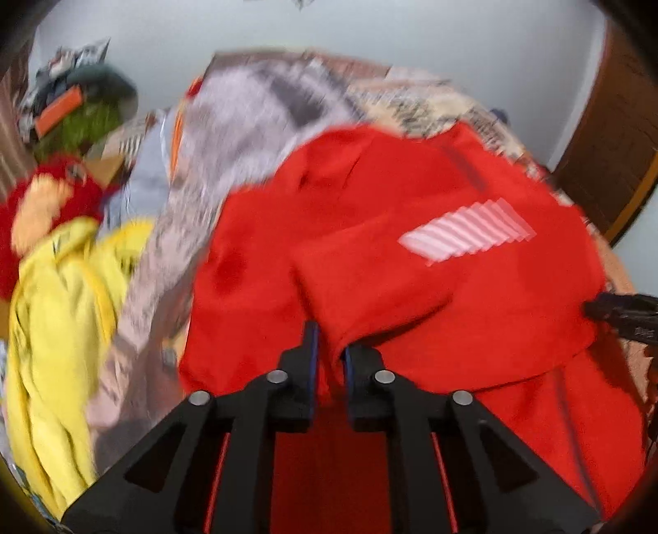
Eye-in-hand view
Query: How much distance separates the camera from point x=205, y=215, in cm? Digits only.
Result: 28.6
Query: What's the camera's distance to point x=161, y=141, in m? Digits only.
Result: 0.300
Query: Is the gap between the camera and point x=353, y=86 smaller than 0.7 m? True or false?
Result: true
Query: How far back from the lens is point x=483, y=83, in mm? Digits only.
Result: 974
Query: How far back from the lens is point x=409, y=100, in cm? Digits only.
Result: 39.0
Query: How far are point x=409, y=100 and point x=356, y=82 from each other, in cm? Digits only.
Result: 12.2
